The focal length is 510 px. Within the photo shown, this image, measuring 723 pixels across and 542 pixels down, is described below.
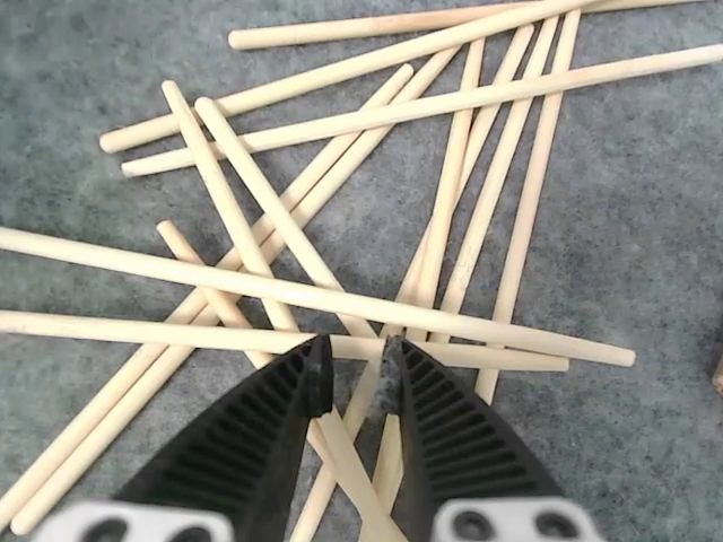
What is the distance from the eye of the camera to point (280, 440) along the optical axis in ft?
0.313

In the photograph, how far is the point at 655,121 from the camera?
6.89 inches

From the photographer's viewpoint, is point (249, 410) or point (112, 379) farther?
point (112, 379)

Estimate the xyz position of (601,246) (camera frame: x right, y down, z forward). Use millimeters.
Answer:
(74, -8, 165)

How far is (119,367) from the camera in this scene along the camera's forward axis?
14.5 centimetres

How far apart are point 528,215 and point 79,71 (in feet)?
0.485

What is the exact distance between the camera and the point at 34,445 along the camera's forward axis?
0.139m

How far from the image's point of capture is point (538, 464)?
0.088 meters

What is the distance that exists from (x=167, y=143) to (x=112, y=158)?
1.7cm

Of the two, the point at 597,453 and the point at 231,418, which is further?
the point at 597,453

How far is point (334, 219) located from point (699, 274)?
12.0 centimetres

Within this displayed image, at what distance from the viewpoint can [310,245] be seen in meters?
0.149

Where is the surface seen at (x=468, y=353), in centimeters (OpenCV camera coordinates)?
(2.8, 2.4, 14.9)

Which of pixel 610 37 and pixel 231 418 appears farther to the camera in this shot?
pixel 610 37

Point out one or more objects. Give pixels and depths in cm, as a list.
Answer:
- chopsticks (338,299): 14.3 cm

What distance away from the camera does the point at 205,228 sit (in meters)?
0.155

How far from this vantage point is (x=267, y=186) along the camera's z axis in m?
0.152

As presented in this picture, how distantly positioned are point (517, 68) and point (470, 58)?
0.69 inches
